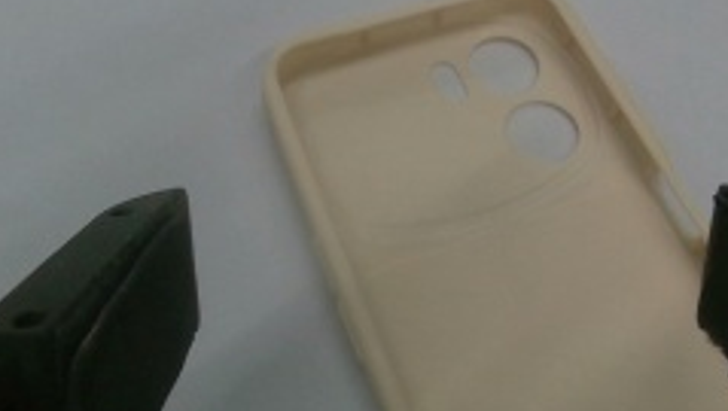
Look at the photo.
Can you estimate how far the surface at [31, 375] is from the surface at [668, 357] (centimetres)?
12.2 cm.
Which is at a greater distance from the camera, the surface at [31, 375] or the surface at [647, 290]?
The surface at [647, 290].
need distance the surface at [367, 129] to the surface at [647, 290]
[centimetres]
7.3 cm.
camera to the surface at [336, 141] distance pls
[centimetres]
15.6 cm.
How much farther off is the surface at [668, 357] than the surface at [74, 281] (centimetres)?
6.5 cm.
How far does the camera sit from the surface at [367, 129] (centimetres)?
15.8 cm.
How far off is the surface at [336, 141] from the surface at [92, 159] (centimetres)?
5.5 cm.
Give me the range from the camera to the surface at [92, 159]. [centimetres]
15.0 cm.
